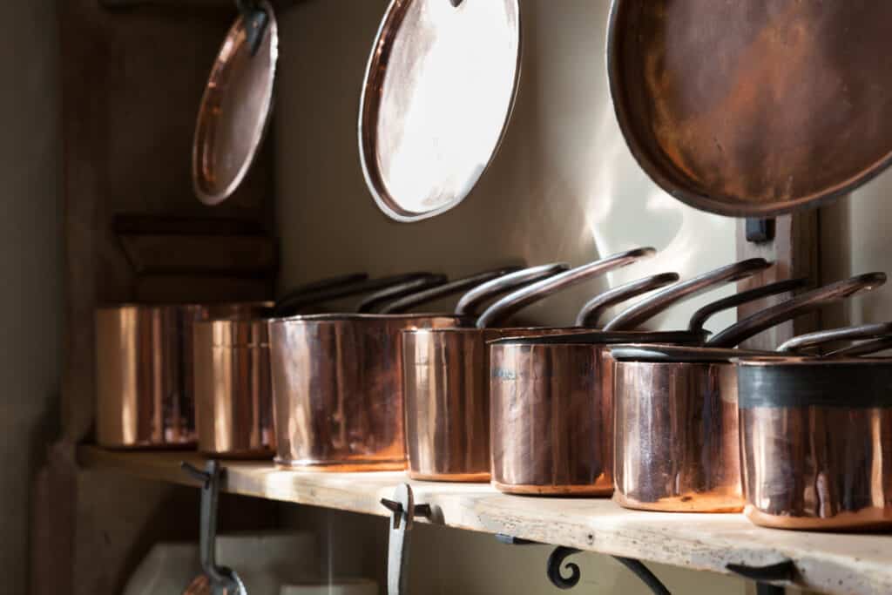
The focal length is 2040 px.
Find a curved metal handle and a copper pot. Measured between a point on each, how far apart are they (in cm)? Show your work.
Curved metal handle: pixel (557, 284), depth ≈ 204.1 cm
Copper pot: pixel (572, 398), depth ≈ 189.2 cm
Offset in the image plane ≈ 10.7 cm
Depth offset = 204.1 - 189.2 = 14.9 cm
Total distance = √(offset in the image plane² + depth offset²) = √(10.7² + 14.9²) = 18.3 cm
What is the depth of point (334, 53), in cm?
273.4
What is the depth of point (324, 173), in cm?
278.6
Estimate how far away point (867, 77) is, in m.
1.756
